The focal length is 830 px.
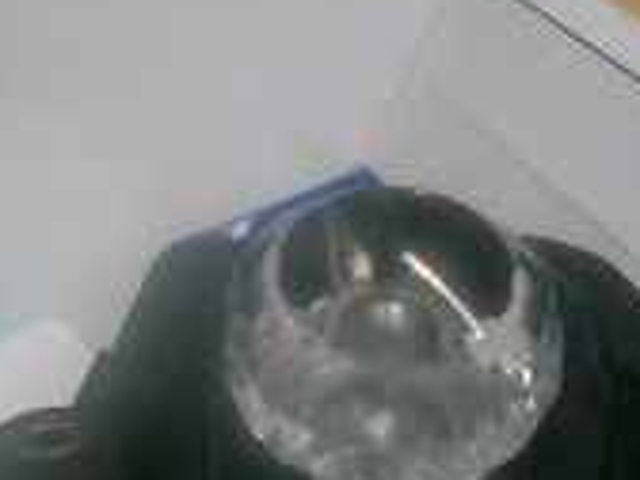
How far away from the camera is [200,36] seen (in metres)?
0.407

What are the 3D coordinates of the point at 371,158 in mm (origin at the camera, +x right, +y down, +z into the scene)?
(20, -31, 320)

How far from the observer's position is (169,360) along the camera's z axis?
0.256 ft

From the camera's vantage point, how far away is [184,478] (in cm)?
7.6

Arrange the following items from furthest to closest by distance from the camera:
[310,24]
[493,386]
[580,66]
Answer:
[310,24], [580,66], [493,386]

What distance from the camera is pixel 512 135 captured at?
0.278 m

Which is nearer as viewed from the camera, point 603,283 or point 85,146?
point 603,283

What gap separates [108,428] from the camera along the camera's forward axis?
0.072 meters

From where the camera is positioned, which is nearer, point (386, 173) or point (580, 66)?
point (580, 66)

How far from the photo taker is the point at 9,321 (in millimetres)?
275

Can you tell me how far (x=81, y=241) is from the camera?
0.999ft

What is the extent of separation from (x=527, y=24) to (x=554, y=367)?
0.670 ft

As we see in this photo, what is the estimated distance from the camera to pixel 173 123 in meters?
0.358

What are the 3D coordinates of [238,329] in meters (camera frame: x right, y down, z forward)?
(-0.009, 0.009, 0.086)

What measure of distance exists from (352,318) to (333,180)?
23.4 cm

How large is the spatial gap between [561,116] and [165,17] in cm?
22.8

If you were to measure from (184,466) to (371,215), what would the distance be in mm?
34

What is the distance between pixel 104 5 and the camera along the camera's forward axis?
41.9 centimetres

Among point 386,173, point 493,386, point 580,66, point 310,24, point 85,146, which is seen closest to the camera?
point 493,386

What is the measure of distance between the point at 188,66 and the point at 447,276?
0.323m

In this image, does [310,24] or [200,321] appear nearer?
[200,321]

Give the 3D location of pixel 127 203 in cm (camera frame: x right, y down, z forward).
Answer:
(-7.4, -1.4, 32.1)
